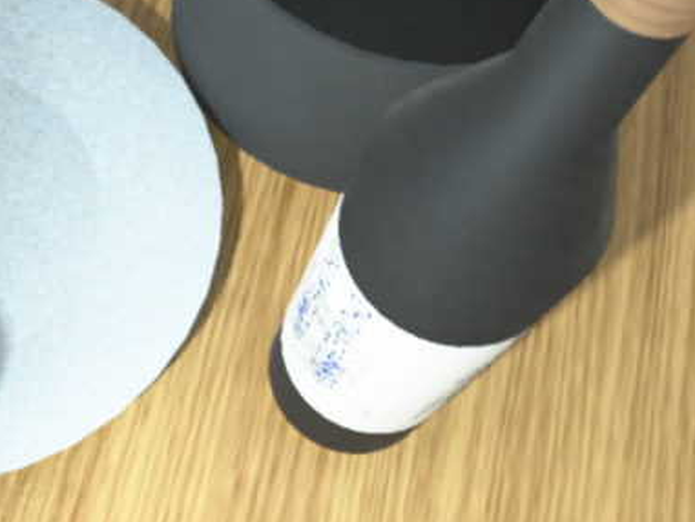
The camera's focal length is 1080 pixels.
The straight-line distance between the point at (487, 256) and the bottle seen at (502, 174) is 2.7 cm.
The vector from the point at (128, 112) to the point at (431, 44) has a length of 16.2 cm.
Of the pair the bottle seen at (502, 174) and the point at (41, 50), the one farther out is the point at (41, 50).
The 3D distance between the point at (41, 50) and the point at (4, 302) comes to 12.8 cm.
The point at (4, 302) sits 46.5 cm from the camera.
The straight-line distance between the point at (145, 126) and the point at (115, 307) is 9.1 cm.
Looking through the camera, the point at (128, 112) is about 50.6 cm away.
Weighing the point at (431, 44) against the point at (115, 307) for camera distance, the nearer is the point at (115, 307).
